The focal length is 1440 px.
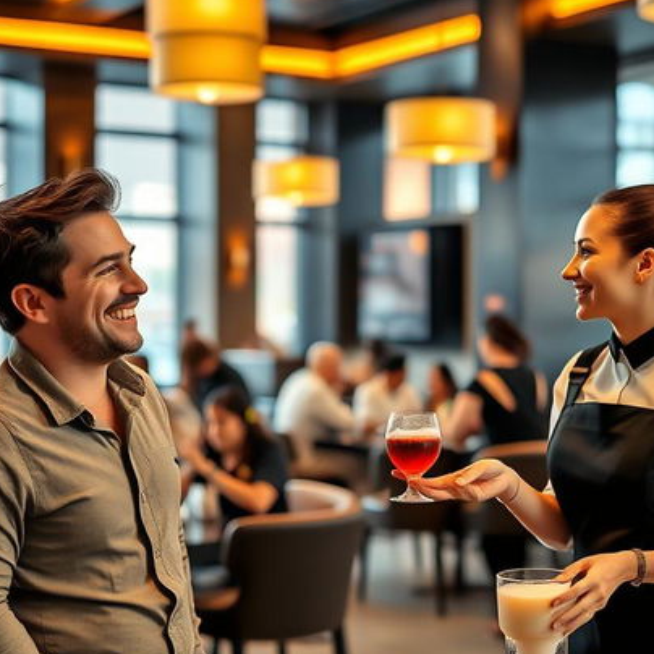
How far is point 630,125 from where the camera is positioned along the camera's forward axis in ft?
35.5

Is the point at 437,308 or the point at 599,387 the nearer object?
the point at 599,387

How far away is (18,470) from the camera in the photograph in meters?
1.97

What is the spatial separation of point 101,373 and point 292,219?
1235cm

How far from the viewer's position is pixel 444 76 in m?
12.0

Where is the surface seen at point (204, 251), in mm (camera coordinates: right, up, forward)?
(-1086, 669, 12895)

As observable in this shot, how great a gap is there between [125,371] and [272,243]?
477 inches

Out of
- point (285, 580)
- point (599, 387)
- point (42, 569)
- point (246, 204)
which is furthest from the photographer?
point (246, 204)

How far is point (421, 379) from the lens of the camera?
13390 mm

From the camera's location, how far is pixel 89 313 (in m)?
2.07

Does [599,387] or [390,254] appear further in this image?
[390,254]

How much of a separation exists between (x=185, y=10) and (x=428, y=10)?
470 centimetres

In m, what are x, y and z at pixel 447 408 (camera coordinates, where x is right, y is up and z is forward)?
(0.70, -0.47, 8.36)

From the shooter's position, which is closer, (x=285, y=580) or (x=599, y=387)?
(x=599, y=387)

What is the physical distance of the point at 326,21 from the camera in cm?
1166

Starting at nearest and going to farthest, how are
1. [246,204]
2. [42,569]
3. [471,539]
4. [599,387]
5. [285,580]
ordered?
1. [42,569]
2. [599,387]
3. [285,580]
4. [471,539]
5. [246,204]

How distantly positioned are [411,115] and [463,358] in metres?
4.49

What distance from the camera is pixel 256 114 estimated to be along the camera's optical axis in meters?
13.2

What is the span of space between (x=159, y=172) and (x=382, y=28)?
2955mm

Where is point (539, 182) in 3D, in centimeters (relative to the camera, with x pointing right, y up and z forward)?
(145, 99, 981)

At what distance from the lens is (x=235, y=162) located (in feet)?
42.2

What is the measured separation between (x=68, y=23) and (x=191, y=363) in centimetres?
434

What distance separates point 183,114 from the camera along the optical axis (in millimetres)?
13210
